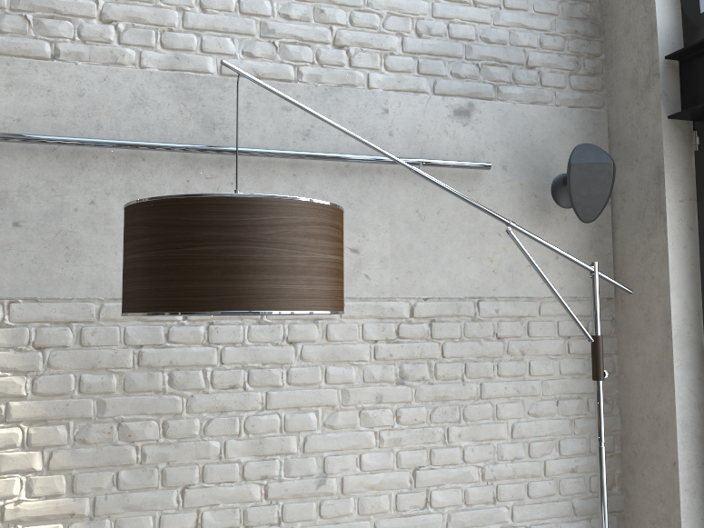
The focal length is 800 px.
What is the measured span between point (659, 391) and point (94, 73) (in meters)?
2.33

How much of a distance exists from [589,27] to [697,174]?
0.79m

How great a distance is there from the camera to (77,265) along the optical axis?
2658mm

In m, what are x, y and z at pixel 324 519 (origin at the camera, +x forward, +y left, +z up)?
(2.85, 0.09, -0.89)

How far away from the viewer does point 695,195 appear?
301 cm

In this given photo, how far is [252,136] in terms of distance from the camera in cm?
286

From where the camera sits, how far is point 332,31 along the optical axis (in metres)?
2.98

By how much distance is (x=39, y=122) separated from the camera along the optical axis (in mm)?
2651

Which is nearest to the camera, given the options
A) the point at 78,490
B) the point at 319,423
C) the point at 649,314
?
the point at 78,490

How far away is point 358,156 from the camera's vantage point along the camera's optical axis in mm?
2913

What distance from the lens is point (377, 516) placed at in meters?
2.91

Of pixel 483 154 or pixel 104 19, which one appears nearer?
pixel 104 19

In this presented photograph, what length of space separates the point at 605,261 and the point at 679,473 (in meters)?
0.86

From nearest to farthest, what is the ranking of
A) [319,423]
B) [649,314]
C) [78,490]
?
1. [78,490]
2. [319,423]
3. [649,314]

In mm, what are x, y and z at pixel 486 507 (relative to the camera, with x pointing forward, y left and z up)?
(3037, -506, -913)

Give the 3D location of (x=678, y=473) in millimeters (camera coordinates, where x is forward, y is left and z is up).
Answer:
(2901, -1185, -762)

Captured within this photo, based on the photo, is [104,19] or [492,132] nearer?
[104,19]

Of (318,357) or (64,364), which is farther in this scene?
(318,357)

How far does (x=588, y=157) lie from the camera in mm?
2929

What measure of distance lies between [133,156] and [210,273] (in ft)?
3.55

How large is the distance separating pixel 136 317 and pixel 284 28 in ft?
3.79

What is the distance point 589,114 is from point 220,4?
1.55 m

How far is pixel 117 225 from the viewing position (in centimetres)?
270
